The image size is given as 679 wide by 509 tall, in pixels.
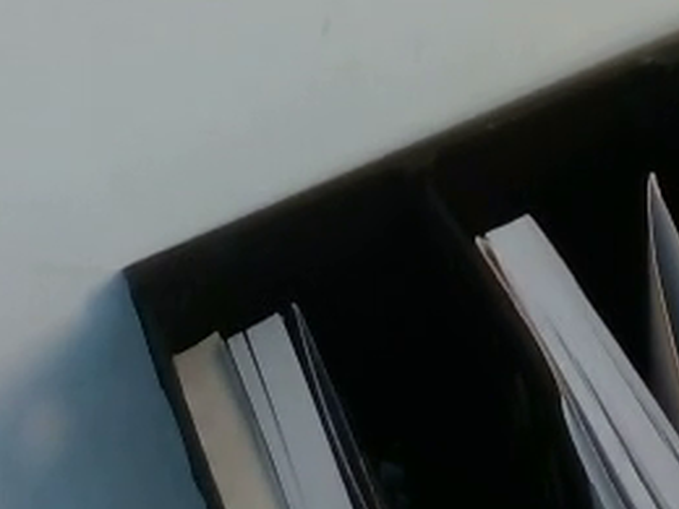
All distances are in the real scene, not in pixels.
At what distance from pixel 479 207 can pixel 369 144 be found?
1.55 inches

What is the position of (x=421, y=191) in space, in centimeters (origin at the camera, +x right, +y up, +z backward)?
(2.2, 1.7, -41.6)

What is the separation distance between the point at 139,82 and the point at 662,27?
16.1cm

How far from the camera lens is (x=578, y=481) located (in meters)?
0.375

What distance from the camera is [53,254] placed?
0.389 meters

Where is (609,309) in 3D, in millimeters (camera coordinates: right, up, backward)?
(84, -17, -490)

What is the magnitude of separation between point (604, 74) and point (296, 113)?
0.089 meters

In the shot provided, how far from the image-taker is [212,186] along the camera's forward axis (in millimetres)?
399

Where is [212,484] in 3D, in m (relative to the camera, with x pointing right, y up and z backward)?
(-0.030, -0.054, -0.382)

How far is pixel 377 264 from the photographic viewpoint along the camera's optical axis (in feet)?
1.429

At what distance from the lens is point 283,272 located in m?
0.421

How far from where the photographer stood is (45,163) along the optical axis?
1.207ft

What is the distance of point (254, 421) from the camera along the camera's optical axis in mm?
402

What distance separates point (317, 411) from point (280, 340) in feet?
0.076

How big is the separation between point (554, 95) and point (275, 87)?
0.083 meters

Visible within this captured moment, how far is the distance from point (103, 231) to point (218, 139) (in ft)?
0.119

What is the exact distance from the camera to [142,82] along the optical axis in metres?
0.365

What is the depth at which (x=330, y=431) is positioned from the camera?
39.9 cm
